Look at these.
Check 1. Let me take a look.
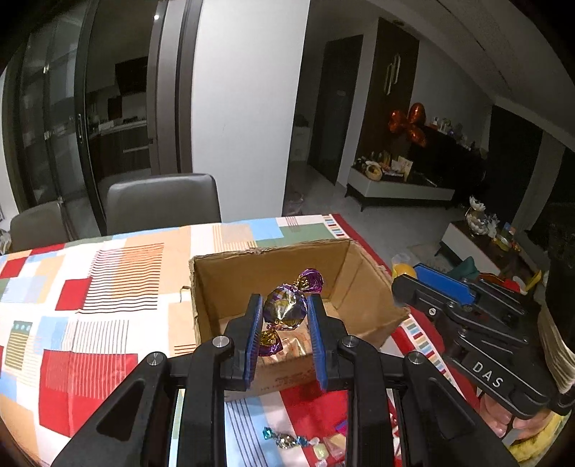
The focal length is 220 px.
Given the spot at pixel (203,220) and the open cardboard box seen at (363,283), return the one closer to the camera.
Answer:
the open cardboard box seen at (363,283)
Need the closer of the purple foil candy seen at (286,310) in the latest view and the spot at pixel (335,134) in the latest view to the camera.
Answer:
the purple foil candy seen at (286,310) in the latest view
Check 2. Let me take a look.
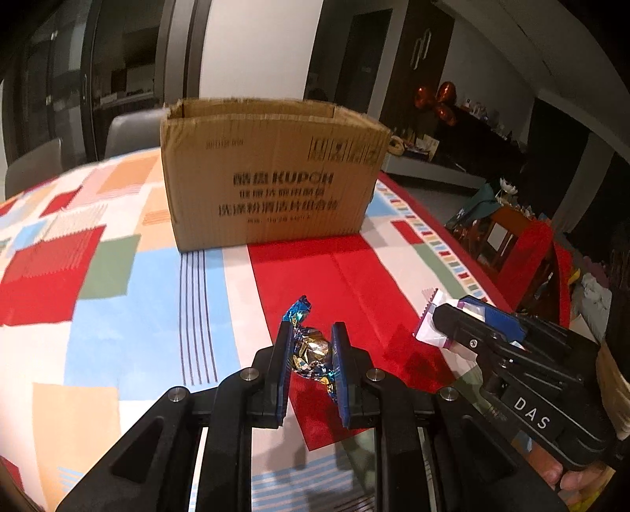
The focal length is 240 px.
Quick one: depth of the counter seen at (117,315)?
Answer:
roughly 18 centimetres
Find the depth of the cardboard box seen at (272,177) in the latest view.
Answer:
roughly 22 centimetres
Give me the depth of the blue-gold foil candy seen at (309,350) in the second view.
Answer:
roughly 11 centimetres
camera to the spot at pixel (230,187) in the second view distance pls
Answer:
roughly 21 centimetres
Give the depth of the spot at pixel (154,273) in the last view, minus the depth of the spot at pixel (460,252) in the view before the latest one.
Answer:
-126 centimetres
